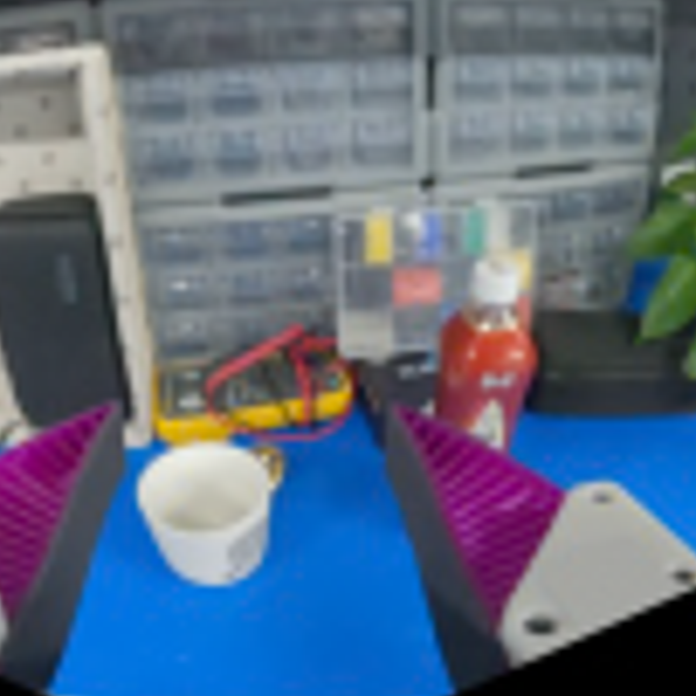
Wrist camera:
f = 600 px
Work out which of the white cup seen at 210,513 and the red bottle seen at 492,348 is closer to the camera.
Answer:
the red bottle
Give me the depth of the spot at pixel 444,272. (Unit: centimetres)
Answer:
about 54.8 centimetres
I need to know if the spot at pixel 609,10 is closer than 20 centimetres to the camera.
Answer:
nope
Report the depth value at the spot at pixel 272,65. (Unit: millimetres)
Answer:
about 457 millimetres
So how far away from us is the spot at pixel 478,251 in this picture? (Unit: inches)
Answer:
about 21.6 inches
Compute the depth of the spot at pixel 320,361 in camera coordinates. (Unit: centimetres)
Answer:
about 58.1 centimetres
